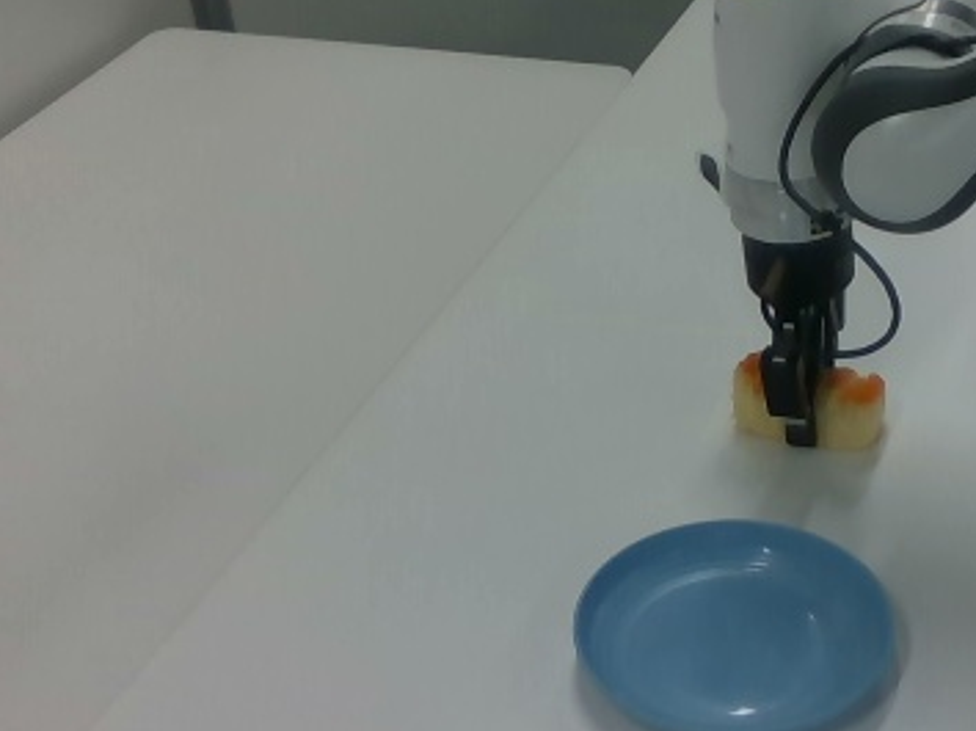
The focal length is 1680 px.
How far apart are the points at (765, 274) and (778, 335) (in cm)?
4.5
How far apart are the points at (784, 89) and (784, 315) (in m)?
0.174
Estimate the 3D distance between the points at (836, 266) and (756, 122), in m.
0.126
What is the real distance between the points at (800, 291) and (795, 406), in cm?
8.6
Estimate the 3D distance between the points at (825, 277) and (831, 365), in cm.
13.3
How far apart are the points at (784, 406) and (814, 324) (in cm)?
6.1
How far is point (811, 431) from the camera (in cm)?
119.8
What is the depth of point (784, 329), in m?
1.144
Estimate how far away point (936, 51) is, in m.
0.957
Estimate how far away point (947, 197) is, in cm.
94.6
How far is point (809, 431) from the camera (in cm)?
119.9
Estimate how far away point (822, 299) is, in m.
1.126
